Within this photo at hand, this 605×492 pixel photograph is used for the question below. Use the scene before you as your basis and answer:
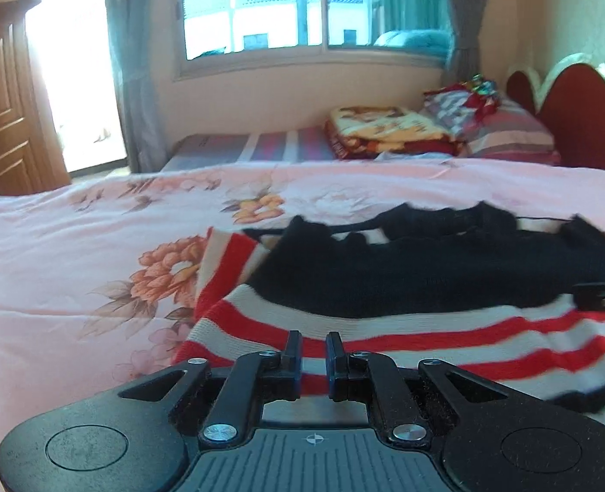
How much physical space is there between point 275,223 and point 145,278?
5.36 inches

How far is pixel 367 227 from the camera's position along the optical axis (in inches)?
11.51

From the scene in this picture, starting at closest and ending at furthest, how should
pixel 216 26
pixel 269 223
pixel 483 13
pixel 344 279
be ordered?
pixel 344 279
pixel 269 223
pixel 483 13
pixel 216 26

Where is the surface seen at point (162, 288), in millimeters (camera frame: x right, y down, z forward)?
(-118, 34, 251)

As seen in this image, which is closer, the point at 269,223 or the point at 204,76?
the point at 269,223

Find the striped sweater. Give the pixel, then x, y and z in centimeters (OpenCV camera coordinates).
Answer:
(401, 334), at (5.7, 5.1, 17.4)

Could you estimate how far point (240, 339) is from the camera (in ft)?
0.569

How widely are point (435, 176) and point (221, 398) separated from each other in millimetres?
399

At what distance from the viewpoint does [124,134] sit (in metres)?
1.606

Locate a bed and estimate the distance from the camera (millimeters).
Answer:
[77,274], 272 millimeters

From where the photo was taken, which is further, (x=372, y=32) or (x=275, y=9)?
(x=372, y=32)

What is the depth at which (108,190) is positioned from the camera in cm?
42.2

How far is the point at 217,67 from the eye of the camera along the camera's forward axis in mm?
1584

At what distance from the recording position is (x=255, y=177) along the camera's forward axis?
407mm

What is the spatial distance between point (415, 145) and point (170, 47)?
1449 millimetres

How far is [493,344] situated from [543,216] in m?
0.254

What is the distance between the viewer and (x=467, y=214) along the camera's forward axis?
307mm

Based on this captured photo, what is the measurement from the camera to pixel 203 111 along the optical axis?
1.674 meters

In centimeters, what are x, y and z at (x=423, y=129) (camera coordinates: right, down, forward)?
(48.5, -48.0, 119.1)
